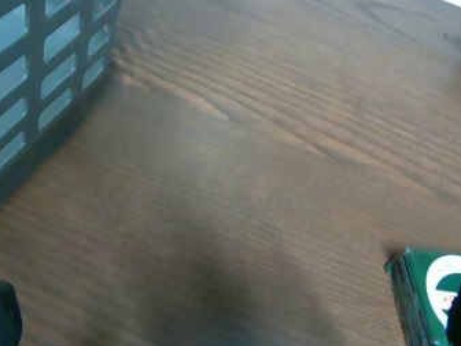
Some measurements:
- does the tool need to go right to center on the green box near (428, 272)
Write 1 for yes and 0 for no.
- 1
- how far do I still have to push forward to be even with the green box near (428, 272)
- 121 millimetres
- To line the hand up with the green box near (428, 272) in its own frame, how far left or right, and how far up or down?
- 109 millimetres to the right, then 98 millimetres down
